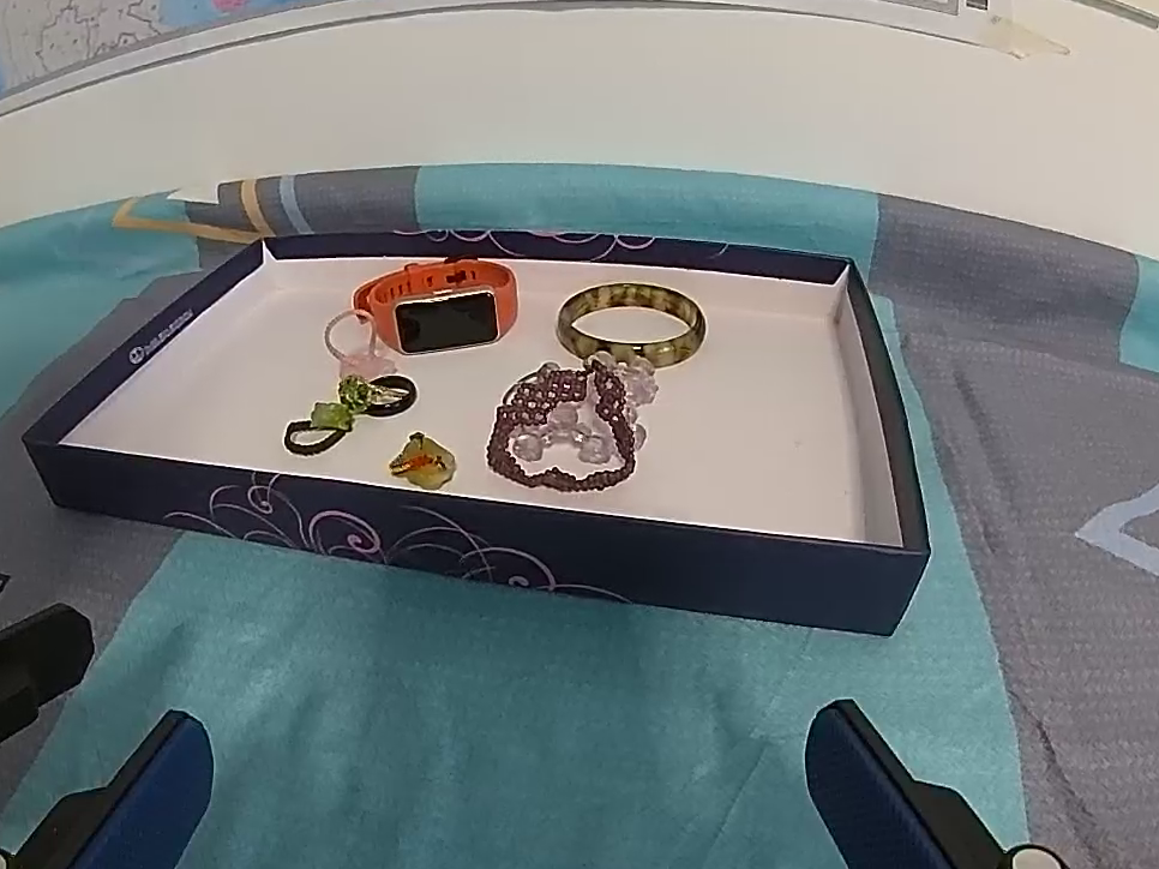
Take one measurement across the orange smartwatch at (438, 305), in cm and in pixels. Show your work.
Real size ≈ 6.4 cm
Endpoints: (368, 315), (516, 295)
Size in the image = √((516 − 368)² + (315 − 295)²) = 149 px
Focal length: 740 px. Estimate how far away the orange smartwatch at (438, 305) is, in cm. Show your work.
Distance from the camera = focal length × real size / size in the image = 740 × 6.4 / 149 = 31.8 cm
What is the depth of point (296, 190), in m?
0.408
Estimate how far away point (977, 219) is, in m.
0.315
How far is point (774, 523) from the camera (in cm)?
21.2
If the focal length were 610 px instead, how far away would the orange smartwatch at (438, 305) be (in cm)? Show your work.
Distance from the camera = focal length × real size / size in the image = 610 × 6.4 / 149 = 26.2 cm
